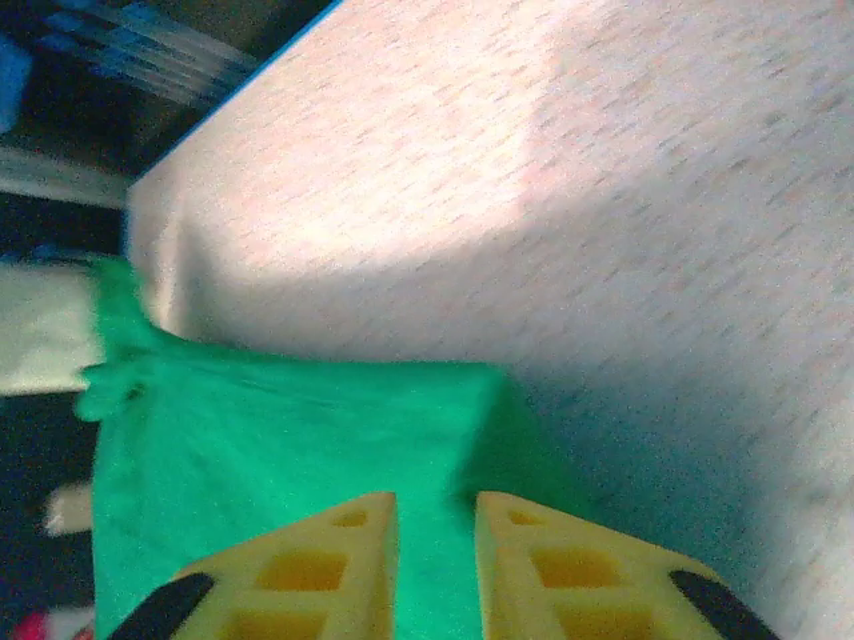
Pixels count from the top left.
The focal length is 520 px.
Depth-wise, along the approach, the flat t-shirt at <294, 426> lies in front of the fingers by 172 millimetres.
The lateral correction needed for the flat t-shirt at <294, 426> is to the left.
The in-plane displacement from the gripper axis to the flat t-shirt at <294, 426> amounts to 79 millimetres to the left and 110 millimetres down.
